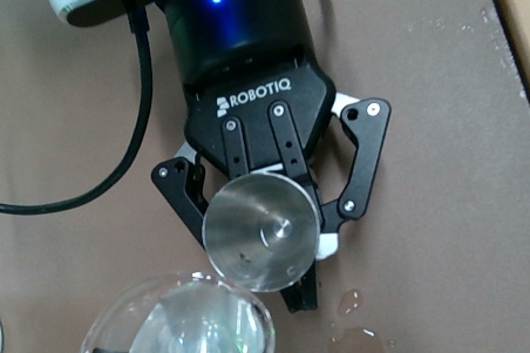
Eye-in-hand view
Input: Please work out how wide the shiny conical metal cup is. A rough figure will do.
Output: 0.05 m.
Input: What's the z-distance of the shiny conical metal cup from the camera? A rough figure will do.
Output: 0.18 m.
